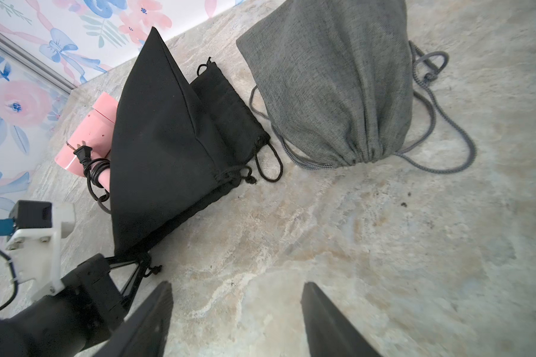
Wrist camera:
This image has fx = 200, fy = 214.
Prompt: Relative to the gripper's fingertips, which is farther away, the pink hair dryer at (94, 131) or the black drawstring pouch at (187, 140)?
Response: the pink hair dryer

Prompt: If the robot picked up the bulging grey drawstring pouch at (332, 57) and carried it to the pink hair dryer at (94, 131), would that object end up farther from the camera or closer to it than where it started?
Response: farther

Prompt: Looking at this photo, which direction (right or left) should the gripper shift to line up with the bulging grey drawstring pouch at (332, 57)?
Response: right

Prompt: which way does the bulging grey drawstring pouch at (332, 57) move in the image to get to the pink hair dryer at (94, 131), up or down?
Response: down

